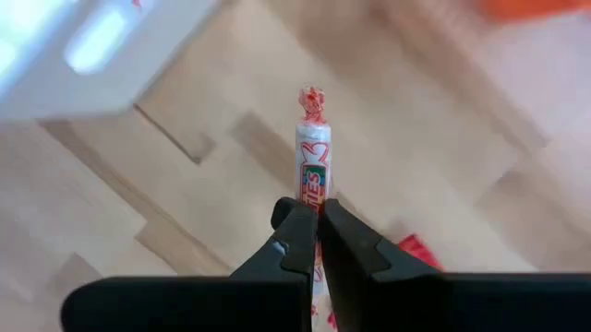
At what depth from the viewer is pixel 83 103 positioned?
0.16m

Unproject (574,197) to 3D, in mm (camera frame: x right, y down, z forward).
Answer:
(157, 18, 166)

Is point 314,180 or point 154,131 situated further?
point 154,131

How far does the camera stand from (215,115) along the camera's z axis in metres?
0.16

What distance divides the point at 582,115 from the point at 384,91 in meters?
0.11

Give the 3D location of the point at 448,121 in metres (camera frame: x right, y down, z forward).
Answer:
(0.084, -0.024, 0.163)

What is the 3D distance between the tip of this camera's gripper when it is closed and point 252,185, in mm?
68

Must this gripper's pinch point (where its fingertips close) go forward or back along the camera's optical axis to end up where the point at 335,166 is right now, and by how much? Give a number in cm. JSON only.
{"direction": "forward", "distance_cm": 5.7}

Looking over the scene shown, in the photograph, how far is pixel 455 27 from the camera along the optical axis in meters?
0.16

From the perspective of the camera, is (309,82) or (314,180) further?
(309,82)

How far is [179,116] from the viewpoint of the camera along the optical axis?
6.48 inches

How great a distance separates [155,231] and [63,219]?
0.179ft

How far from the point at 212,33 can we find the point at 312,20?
0.176ft

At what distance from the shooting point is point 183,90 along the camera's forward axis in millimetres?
163

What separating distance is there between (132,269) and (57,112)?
0.10 m

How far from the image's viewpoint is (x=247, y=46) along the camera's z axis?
16.0cm

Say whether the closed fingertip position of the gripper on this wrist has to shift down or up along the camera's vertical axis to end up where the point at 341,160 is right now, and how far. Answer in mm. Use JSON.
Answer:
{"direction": "up", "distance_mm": 21}

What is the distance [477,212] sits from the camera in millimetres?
168

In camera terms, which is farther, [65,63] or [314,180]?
[65,63]

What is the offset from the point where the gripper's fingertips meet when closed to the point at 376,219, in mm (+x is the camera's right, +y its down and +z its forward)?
(36, 12, 60)

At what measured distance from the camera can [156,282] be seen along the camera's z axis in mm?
35

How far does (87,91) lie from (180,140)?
0.180 ft

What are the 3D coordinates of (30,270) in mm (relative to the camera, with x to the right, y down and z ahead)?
(-156, 62, 176)

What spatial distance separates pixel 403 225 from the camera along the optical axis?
0.555 ft

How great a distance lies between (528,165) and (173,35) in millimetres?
205
